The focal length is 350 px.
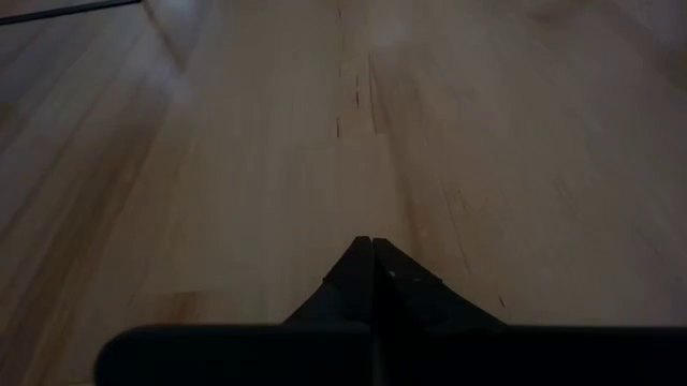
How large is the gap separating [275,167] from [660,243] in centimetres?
13.4

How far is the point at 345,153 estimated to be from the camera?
14.6cm

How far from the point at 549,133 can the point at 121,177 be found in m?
0.183

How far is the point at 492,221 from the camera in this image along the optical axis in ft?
0.381

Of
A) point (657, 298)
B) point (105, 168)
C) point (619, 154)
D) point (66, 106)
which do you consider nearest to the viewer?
point (657, 298)

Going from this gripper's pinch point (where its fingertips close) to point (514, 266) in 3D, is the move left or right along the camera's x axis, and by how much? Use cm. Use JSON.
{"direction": "right", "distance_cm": 4.1}

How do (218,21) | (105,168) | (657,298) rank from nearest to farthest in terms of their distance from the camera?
(657,298)
(105,168)
(218,21)

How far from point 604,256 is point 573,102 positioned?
7.5 cm

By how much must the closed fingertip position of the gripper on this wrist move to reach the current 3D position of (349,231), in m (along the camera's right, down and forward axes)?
(-0.009, -0.007, 0.012)

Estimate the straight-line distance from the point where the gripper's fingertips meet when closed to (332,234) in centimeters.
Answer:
2.0

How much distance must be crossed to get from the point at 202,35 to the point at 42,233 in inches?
6.11

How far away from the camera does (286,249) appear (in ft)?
0.395

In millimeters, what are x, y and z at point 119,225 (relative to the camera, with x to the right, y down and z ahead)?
(-90, 12, 137)

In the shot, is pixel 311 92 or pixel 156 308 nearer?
pixel 156 308

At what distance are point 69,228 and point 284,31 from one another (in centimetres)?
16.0

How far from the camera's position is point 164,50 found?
0.739 feet

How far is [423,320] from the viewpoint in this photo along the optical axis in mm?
61

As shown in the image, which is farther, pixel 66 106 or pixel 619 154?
pixel 66 106

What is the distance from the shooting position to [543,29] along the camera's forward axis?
7.20 inches

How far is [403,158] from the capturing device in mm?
140

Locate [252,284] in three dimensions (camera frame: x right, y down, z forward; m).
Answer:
(-0.030, 0.029, 0.114)

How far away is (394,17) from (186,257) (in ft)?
0.593

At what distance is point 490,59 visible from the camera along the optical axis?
174 mm

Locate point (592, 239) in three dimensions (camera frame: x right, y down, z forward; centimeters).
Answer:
(7.7, 1.4, 10.8)

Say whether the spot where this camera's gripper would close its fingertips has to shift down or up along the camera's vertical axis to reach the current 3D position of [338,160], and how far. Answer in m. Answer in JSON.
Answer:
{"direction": "up", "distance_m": 0.034}

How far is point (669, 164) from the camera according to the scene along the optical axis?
4.78 inches

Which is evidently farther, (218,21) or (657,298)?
(218,21)
